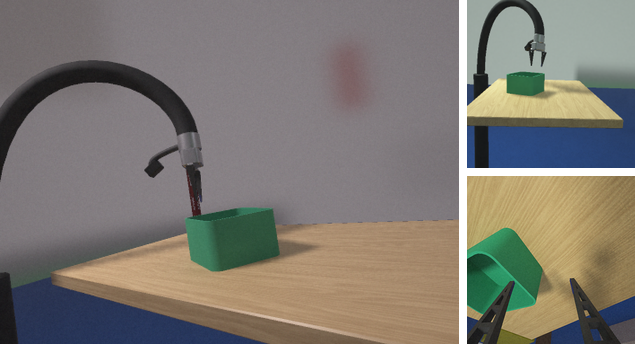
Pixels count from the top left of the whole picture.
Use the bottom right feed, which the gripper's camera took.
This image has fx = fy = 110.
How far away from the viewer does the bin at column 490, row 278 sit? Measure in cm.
I'd estimate 28.8 cm.

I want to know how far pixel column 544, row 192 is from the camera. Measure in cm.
Around 16.1 cm.

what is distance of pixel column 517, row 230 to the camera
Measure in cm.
About 20.1 cm.

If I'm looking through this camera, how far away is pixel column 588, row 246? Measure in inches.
Approximately 8.3 in.

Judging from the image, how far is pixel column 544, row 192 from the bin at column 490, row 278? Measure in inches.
It's about 9.9 in.

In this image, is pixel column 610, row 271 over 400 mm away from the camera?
no

